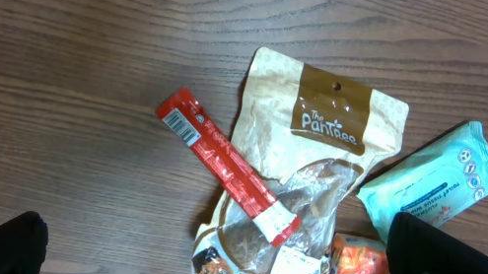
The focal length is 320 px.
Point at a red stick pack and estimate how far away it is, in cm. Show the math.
Pixel: (181, 112)
Edge pixels: (168, 98), (290, 235)
Apparent span = √((290 − 168)² + (235 − 98)²) = 183 px
Real span ≈ 15.6 cm
Depth = focal length × real span ÷ apparent span = 320 × 15.6 ÷ 183 = 27.3 cm
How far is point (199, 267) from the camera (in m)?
0.280
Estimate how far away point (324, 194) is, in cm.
28.2
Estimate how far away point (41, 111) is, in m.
0.259
